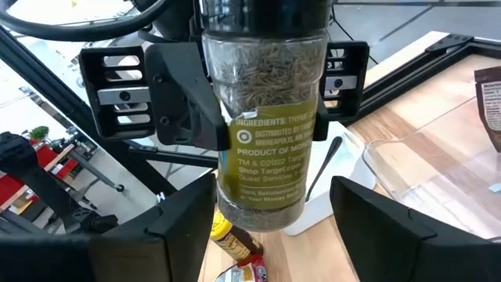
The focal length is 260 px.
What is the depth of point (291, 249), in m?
0.418
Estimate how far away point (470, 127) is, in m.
0.391
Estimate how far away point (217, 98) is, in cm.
9.6
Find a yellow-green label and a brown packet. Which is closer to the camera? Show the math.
Yellow-green label: at (263, 164), depth ≈ 9.6 cm
Brown packet: at (488, 75), depth ≈ 29.2 cm
Depths: 9.6 < 29.2
Answer: yellow-green label
